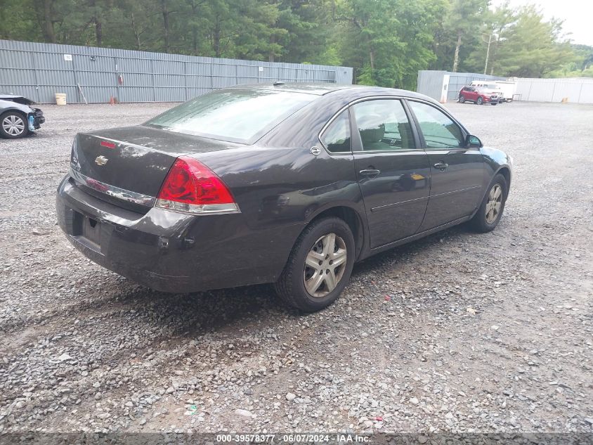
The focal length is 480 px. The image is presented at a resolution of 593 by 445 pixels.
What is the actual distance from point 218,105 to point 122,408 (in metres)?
2.47

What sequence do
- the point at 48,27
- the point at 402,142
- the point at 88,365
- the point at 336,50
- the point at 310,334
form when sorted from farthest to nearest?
the point at 336,50
the point at 48,27
the point at 402,142
the point at 310,334
the point at 88,365

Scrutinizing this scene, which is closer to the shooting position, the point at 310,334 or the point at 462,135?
the point at 310,334

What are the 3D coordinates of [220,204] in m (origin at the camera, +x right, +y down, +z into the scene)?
(-0.46, -0.11, 2.90)

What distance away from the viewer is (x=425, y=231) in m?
4.70

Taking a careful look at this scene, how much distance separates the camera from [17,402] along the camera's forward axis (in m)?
2.53

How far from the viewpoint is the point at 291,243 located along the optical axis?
3.31 m

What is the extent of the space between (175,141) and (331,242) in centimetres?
134

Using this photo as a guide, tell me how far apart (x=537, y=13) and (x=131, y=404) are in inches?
3279

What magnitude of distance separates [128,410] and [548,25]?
83.8 m

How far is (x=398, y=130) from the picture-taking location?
14.1ft

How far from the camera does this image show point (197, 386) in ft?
9.06

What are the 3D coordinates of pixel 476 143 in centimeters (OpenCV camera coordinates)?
(192, -84, 519)

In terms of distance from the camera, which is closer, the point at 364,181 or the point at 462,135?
the point at 364,181

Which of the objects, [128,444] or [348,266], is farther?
[348,266]

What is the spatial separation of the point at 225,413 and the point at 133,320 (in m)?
1.18

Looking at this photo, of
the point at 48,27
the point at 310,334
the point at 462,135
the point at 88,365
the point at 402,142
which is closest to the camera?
the point at 88,365

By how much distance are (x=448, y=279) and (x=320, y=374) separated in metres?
2.02

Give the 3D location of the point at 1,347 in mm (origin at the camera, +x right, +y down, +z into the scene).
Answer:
(-1831, 777, 3011)

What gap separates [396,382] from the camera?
2.89 meters

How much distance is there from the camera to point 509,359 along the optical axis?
126 inches

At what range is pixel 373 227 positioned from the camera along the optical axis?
398 cm

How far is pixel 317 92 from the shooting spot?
3.93 metres
